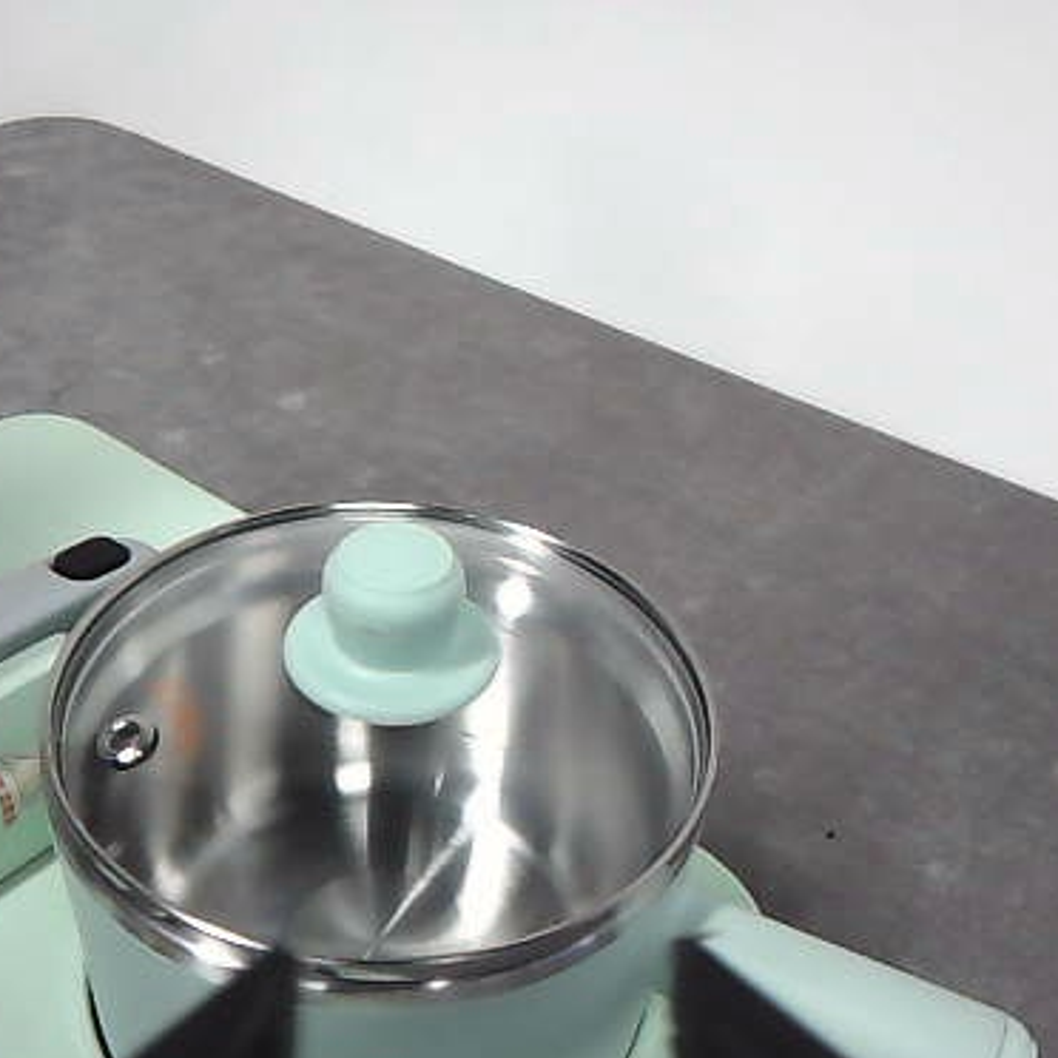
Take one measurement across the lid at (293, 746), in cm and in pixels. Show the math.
Physical size ~ 15.4 cm
Edge pixels: (49, 746), (712, 746)
Apparent size = 712 - 49 = 663 px
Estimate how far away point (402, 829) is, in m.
0.337
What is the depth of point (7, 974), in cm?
34.5
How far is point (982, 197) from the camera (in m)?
0.636
